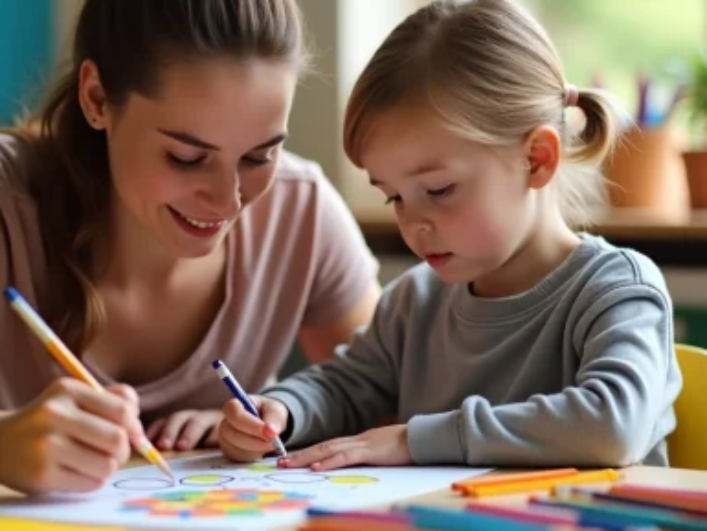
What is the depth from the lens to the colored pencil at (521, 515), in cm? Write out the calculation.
Edges: (466, 503), (577, 522)
True size across the view ≈ 7.8 cm
Size in pixels = √((577 - 466)² + (522 - 503)²) = 113 px
Focal length ≈ 1520 px
Distance from the camera = focal length · true size / size in pixels = 1520 · 7.8 / 113 = 104.9 cm
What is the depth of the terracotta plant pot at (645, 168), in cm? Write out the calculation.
Edges: (645, 128), (645, 209)
True size across the view ≈ 16.6 cm
Size in pixels = 209 - 128 = 81 px
Distance from the camera = focal length · true size / size in pixels = 1520 · 16.6 / 81 = 311.5 cm
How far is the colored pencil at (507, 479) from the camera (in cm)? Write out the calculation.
Edges: (452, 487), (577, 469)
True size across the view ≈ 9.9 cm
Size in pixels = √((577 - 452)² + (487 - 469)²) = 126 px
Distance from the camera = focal length · true size / size in pixels = 1520 · 9.9 / 126 = 119.4 cm
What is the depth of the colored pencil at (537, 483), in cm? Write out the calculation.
Edges: (457, 492), (620, 474)
True size across the view ≈ 12.8 cm
Size in pixels = √((620 - 457)² + (492 - 474)²) = 164 px
Distance from the camera = focal length · true size / size in pixels = 1520 · 12.8 / 164 = 118.6 cm
